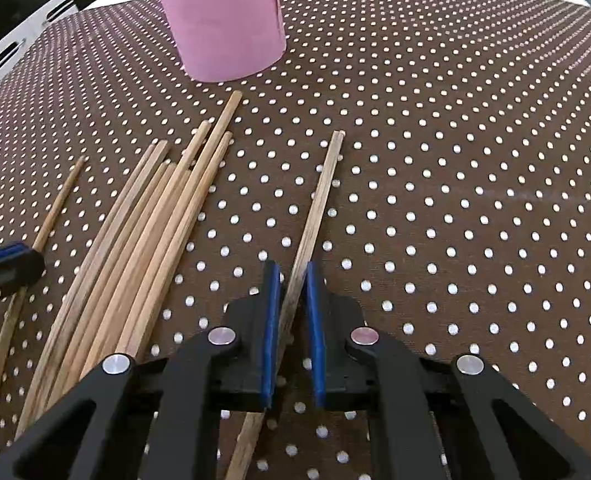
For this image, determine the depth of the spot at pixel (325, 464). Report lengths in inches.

The spot at pixel (325, 464) sits about 3.9 inches away.

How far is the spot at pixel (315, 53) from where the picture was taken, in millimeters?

It's 216 millimeters away.

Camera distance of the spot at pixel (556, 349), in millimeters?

Around 102 millimeters.

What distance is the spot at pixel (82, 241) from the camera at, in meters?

Roughly 0.158 meters.

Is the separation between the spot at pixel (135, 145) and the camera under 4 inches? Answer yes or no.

No.

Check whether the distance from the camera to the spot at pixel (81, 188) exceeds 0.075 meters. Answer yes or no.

Yes.

